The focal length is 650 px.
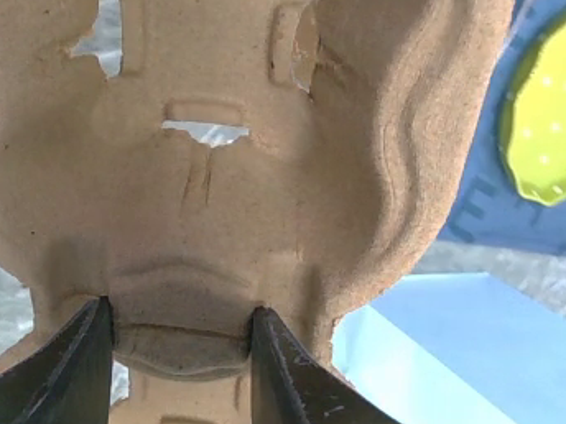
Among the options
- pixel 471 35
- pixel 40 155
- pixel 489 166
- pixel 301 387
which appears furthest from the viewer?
pixel 489 166

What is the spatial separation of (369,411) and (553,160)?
61.9cm

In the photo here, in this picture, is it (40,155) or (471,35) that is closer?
(471,35)

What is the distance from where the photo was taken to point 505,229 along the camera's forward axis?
66.3 centimetres

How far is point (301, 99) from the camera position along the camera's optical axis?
155mm

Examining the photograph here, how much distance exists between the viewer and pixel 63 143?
0.479 ft

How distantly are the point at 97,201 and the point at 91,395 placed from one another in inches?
2.18

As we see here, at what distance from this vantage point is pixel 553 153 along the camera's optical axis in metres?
0.64

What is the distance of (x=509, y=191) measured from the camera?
639 millimetres

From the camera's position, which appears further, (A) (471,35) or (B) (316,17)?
(B) (316,17)

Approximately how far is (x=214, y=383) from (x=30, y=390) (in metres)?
0.09

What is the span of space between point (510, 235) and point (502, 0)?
59.8 centimetres

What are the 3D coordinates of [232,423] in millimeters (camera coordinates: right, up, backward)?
(-14, -60, -181)

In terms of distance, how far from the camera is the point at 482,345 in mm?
521

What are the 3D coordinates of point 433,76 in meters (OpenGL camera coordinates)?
(0.026, 0.024, -0.119)

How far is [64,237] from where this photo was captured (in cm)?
14.0

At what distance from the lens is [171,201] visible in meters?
0.15
